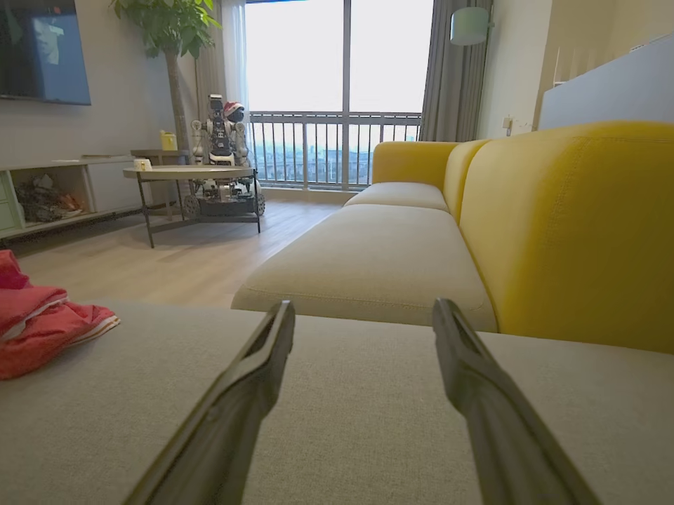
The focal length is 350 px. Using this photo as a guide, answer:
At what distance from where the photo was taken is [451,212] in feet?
5.90

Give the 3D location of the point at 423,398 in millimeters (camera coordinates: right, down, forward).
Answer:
(86, 145, 327)

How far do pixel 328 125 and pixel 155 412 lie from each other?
4012 mm

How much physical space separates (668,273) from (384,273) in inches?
18.93

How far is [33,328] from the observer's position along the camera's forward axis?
1.275 ft

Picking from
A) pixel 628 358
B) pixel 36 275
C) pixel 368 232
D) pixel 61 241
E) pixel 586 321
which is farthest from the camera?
pixel 61 241

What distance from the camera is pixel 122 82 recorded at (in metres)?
2.99

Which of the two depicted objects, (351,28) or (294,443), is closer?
(294,443)

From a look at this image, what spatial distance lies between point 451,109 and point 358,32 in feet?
4.17

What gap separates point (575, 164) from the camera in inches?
20.28

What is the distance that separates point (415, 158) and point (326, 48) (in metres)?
1.89

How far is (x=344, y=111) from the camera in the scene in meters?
3.94

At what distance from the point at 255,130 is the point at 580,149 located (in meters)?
4.15

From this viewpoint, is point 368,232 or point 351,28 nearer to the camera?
point 368,232

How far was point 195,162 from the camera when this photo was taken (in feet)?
9.94

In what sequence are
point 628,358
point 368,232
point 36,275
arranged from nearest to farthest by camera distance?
point 628,358 → point 368,232 → point 36,275

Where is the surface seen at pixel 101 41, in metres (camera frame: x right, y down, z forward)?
(-1.792, -1.612, 2.793)

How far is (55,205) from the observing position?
2320 mm

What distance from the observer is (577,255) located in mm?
523

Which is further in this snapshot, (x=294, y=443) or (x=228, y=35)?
(x=228, y=35)

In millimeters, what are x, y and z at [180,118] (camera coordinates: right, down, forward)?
(-1459, -1248, 3420)

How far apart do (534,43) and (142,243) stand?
8.317 ft

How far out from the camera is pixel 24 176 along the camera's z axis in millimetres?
2296
